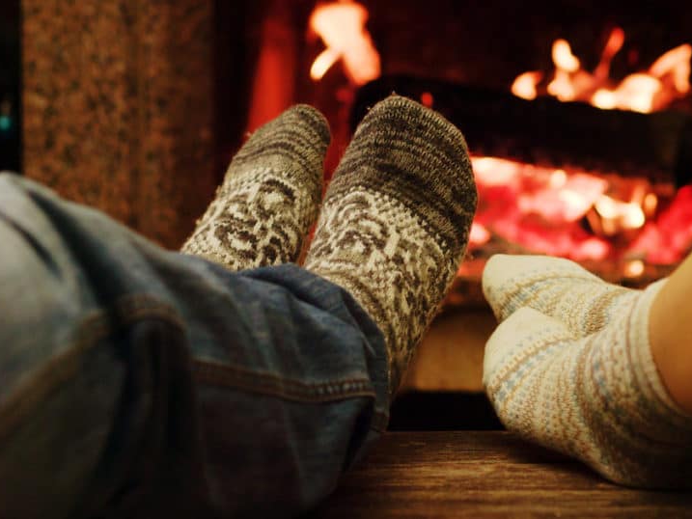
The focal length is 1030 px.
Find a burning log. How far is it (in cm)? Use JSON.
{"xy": [561, 129], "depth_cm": 140.3}
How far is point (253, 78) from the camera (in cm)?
148.6
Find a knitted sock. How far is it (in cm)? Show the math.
Pixel: (397, 221)
Edge pixels: (391, 390), (409, 102)
Span in pixels = sqrt((409 - 391)^2 + (390 - 102)^2) = 289 px
Actual span: about 24.4 cm
Distance = focal length * actual span / span in pixels = 1030 * 24.4 / 289 = 87.0 cm
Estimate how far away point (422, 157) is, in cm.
91.9
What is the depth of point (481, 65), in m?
1.50
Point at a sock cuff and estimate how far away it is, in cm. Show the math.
Pixel: (650, 367)
Edge pixels: (636, 300), (676, 426)
Span in pixels = sqrt((676 - 636)^2 + (426 - 300)^2) = 132 px
Actual span: about 7.8 cm
Distance = focal length * actual span / span in pixels = 1030 * 7.8 / 132 = 60.9 cm
